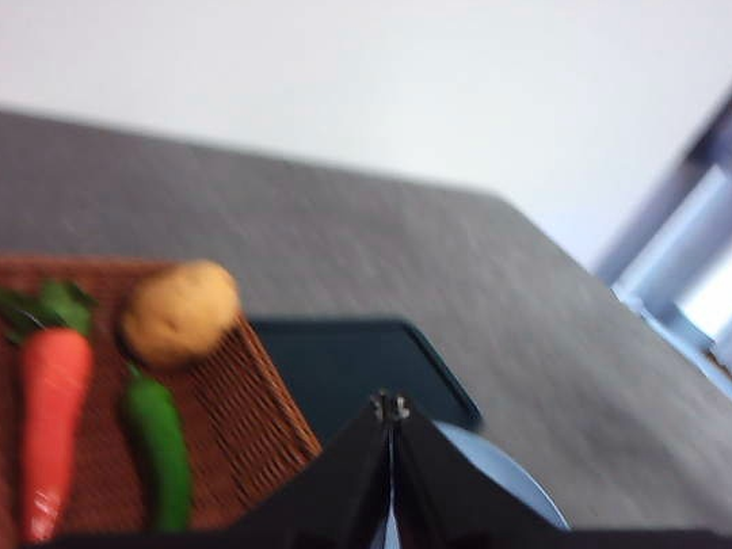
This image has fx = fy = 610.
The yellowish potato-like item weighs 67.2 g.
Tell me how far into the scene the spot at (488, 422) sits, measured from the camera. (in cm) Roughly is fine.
The spot at (488, 422) is at a depth of 61 cm.
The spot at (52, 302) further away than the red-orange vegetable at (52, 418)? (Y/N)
Y
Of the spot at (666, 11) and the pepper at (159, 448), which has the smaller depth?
Comparing the spot at (666, 11) and the pepper at (159, 448), the smaller distance from the camera belongs to the pepper at (159, 448).
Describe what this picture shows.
A dark gripper reaches over a grey surface where a brown woven basket of vegetables sits beside a dark tray and a pale blue rounded object.
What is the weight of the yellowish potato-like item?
67.2 g
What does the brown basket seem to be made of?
Woven wicker or a wicker-like material
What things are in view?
Woven basket, red vegetable, green pepper, yellowish potato-like item, dark tray, pale blue rounded object, gripper
